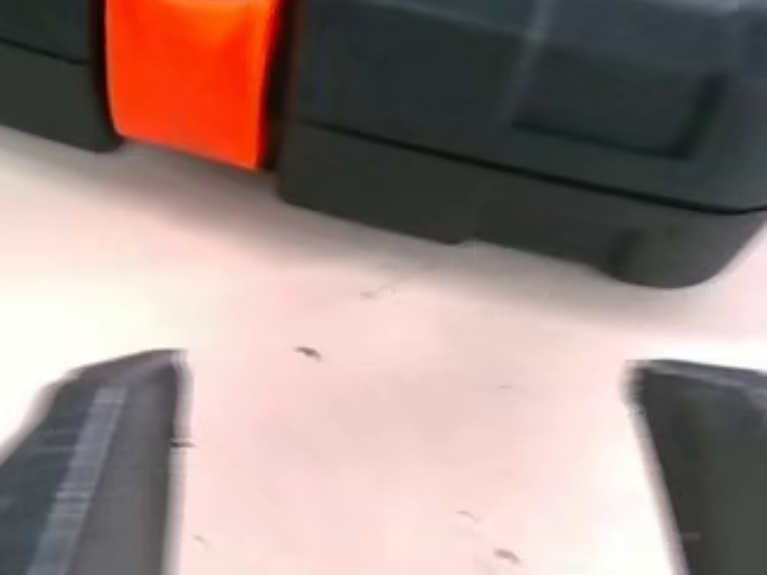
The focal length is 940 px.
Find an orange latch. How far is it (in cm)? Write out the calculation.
Location: (188, 43)
Opposite edges: (107, 41), (269, 61)
Apparent size = sqrt((269 - 107)**2 + (61 - 41)**2) = 163 px
Physical size ~ 2.9 cm
Depth = focal length * physical size / apparent size = 940 * 2.9 / 163 = 16.7 cm
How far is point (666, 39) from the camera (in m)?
0.151
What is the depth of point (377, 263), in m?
0.189
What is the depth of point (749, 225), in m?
0.178
